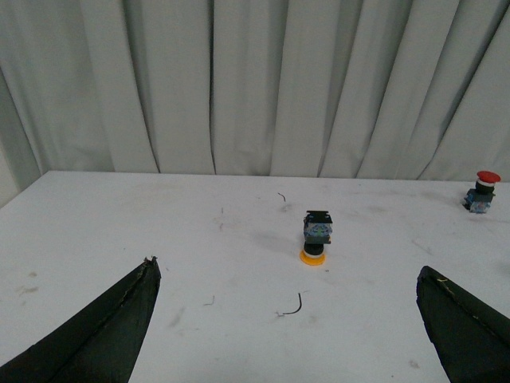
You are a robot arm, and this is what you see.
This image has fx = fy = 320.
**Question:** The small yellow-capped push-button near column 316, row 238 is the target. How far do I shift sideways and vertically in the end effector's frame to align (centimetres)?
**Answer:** Right: 7.8 centimetres, down: 20.5 centimetres

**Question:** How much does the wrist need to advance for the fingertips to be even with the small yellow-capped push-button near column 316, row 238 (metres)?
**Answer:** 0.280 metres

